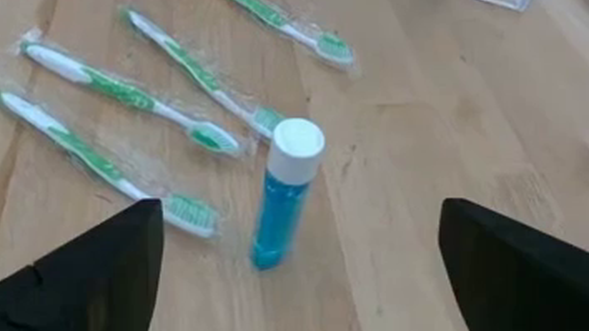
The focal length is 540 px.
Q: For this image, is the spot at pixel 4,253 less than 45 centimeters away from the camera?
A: yes
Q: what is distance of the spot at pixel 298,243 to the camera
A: 29.8 centimeters.
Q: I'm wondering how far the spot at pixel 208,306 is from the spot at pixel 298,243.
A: Around 6.0 centimeters.
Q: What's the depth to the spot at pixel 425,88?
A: Looks like 39.4 centimeters.
